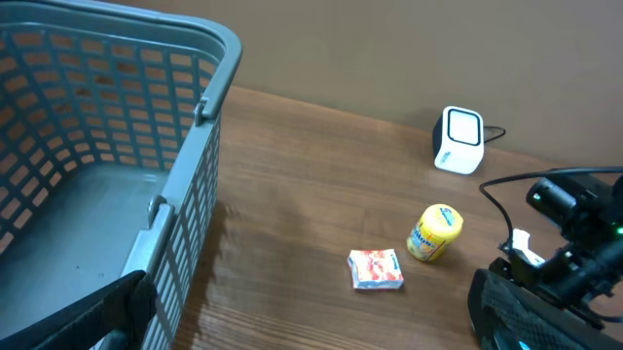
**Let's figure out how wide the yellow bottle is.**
0.052 metres

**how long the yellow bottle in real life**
0.100 metres

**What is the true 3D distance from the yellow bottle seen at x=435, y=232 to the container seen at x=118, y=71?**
0.482 metres

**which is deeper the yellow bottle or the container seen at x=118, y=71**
the yellow bottle

